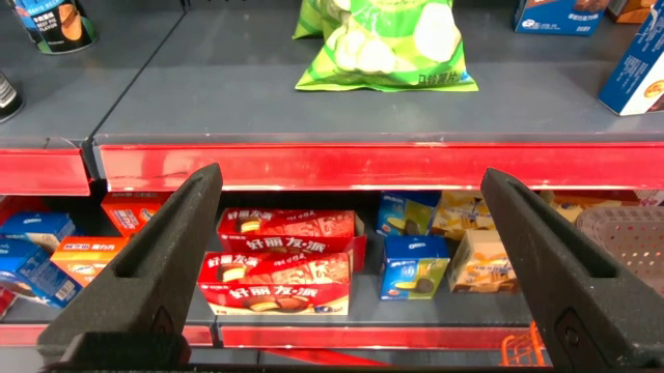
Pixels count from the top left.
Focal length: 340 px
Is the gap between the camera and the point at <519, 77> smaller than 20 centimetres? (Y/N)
N
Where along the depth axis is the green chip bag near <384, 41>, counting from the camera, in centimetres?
29.7 centimetres
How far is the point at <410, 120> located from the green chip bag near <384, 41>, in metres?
0.073 metres
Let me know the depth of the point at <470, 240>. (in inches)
21.3 inches
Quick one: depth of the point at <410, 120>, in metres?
0.309 metres
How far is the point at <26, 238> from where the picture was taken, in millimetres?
554 millimetres
